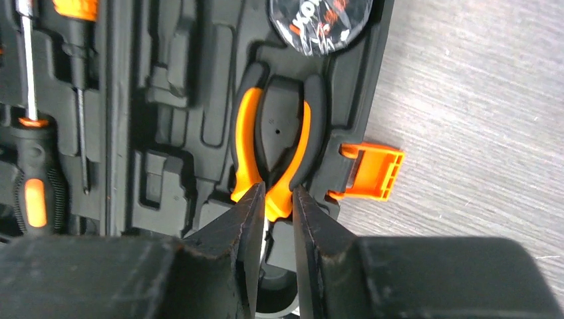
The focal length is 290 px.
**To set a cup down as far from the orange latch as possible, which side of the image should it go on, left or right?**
left

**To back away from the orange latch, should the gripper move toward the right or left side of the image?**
left

